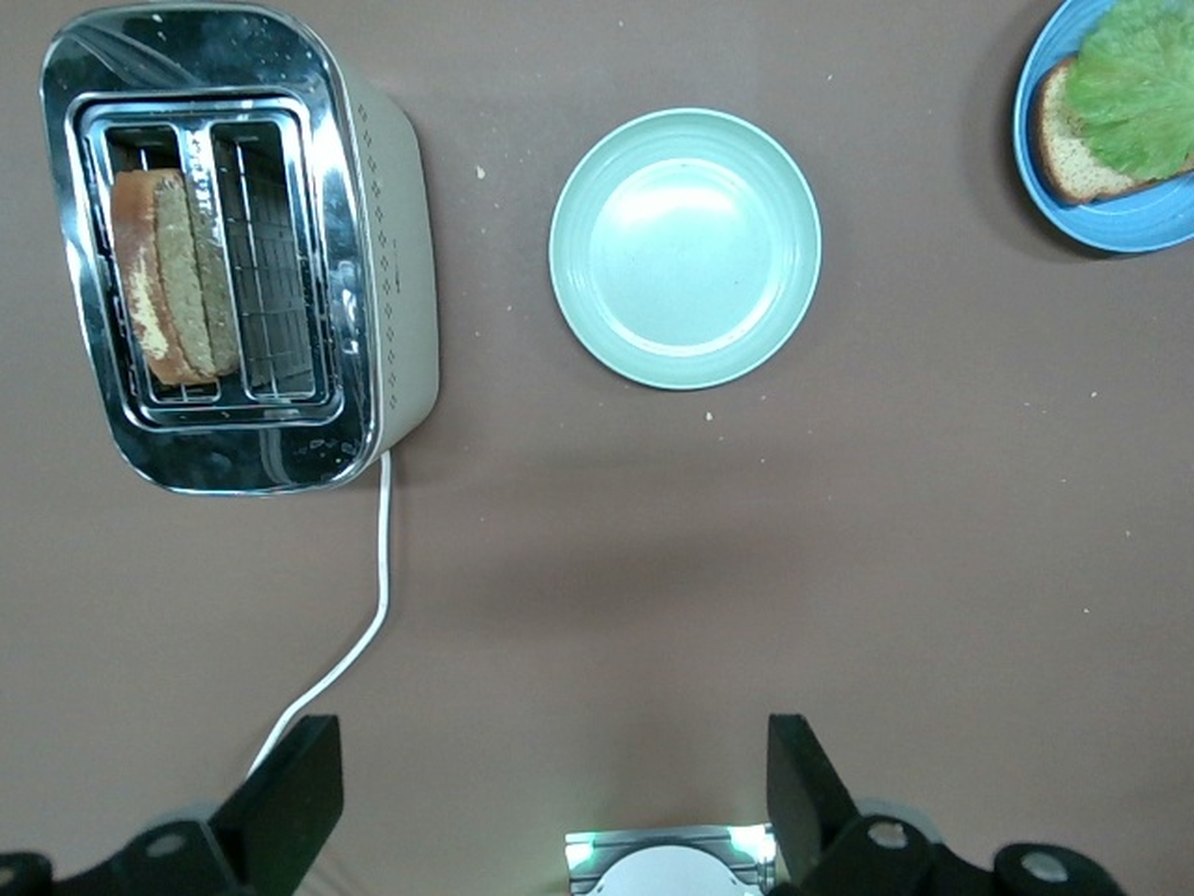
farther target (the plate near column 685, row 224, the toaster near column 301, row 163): The plate.
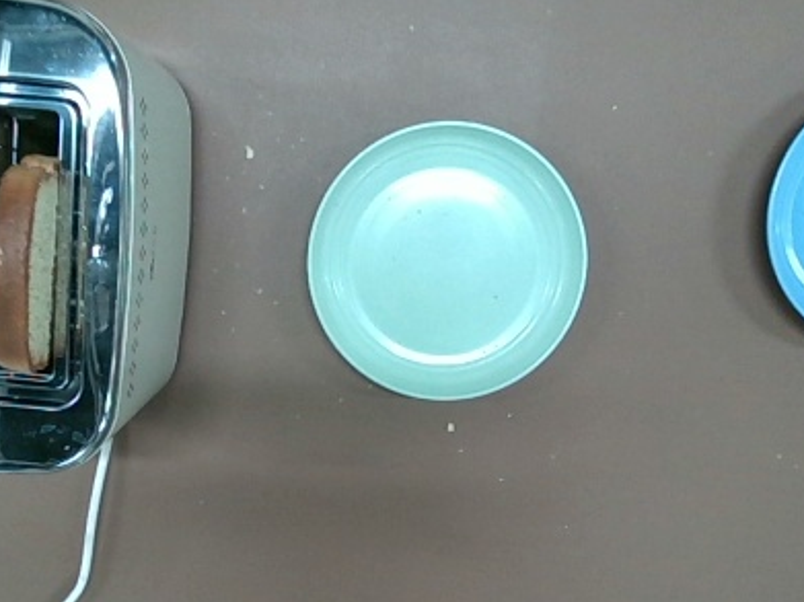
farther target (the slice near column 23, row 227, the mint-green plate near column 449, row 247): The mint-green plate.
